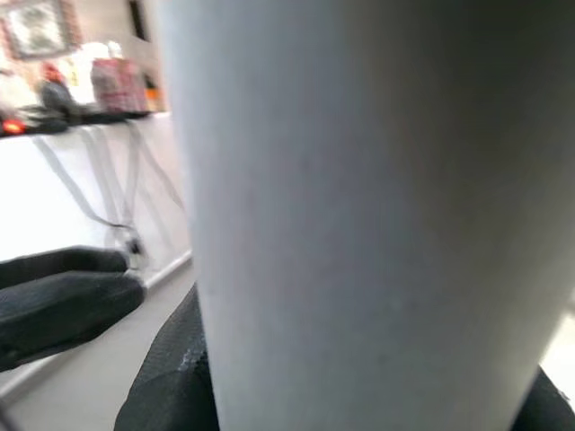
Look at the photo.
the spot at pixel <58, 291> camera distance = 14.6 cm
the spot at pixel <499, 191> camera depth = 4.5 cm
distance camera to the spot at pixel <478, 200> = 4.5 cm
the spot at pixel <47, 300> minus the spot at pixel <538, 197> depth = 9.7 cm
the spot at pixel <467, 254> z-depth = 4.7 cm
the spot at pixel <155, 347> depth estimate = 7.2 cm
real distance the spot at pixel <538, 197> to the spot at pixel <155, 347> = 7.0 cm
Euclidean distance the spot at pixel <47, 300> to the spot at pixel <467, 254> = 15.5 cm
